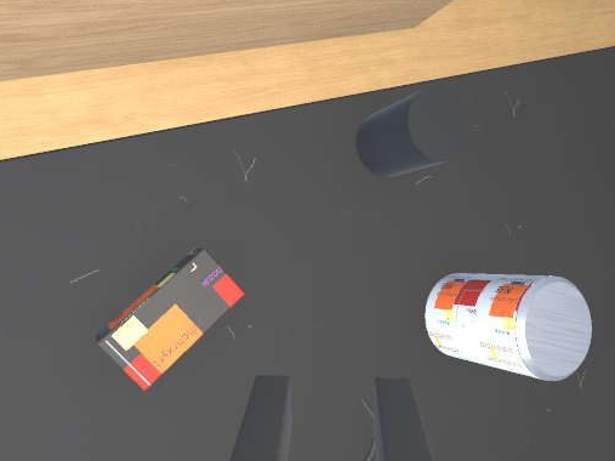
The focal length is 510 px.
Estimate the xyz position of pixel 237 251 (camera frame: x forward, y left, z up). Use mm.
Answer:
(382, 52, -16)

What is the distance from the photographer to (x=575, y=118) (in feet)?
1.764

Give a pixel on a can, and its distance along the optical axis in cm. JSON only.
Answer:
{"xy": [511, 323], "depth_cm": 35.3}

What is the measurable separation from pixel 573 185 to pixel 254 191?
13.66 inches

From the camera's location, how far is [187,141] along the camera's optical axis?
37.2 cm

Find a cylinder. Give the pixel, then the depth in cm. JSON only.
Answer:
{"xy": [414, 134], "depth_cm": 36.1}

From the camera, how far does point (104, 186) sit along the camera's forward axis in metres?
0.348

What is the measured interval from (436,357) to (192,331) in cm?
22.6

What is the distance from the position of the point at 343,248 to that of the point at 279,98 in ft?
2.900

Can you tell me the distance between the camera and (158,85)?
3.671 feet

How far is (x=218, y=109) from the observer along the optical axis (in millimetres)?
1171

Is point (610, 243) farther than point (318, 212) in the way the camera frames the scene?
Yes

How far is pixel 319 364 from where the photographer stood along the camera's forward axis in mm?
404

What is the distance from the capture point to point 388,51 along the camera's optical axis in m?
1.367

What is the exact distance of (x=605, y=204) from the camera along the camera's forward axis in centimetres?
54.9

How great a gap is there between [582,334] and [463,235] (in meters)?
0.134

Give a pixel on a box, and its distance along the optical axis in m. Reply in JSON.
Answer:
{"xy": [169, 317], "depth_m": 0.326}

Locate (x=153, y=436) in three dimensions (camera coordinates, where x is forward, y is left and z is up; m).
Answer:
(0.351, 0.105, -0.140)
